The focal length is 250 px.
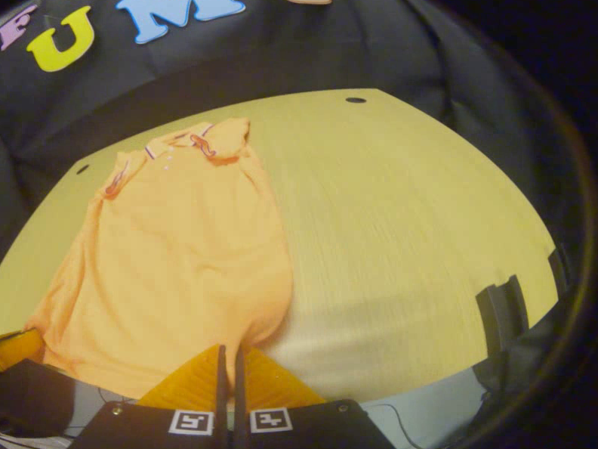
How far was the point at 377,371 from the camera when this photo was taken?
0.470 ft

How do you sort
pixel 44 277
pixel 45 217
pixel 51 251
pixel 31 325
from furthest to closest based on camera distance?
pixel 45 217 → pixel 51 251 → pixel 44 277 → pixel 31 325

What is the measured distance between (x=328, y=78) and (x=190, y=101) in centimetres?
41.7

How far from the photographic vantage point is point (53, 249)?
0.829 ft

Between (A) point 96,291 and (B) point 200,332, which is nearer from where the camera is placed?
(B) point 200,332

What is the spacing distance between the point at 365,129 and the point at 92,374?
0.547 meters

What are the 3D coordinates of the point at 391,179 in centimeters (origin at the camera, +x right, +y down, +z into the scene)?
(12.6, -6.7, 30.0)

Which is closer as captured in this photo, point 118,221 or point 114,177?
point 118,221

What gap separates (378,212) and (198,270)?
0.203 metres

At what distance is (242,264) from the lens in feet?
0.708

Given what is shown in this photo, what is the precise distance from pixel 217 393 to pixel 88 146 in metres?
0.931

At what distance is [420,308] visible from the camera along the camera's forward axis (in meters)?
0.180

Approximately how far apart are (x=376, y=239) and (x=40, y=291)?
1.531ft

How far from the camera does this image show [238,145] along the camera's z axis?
14.32 inches

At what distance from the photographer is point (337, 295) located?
195 millimetres

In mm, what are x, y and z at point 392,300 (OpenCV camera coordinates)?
(84, 69, 188)

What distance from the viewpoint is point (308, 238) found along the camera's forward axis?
0.792 feet

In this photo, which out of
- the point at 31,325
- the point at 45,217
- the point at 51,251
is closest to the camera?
the point at 31,325

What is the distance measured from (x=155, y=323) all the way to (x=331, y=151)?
0.344 m

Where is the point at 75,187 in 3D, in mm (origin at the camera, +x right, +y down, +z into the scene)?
(-558, -130, 414)

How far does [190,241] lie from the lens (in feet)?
0.799

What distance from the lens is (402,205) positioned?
267 millimetres

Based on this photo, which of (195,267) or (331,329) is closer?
(331,329)
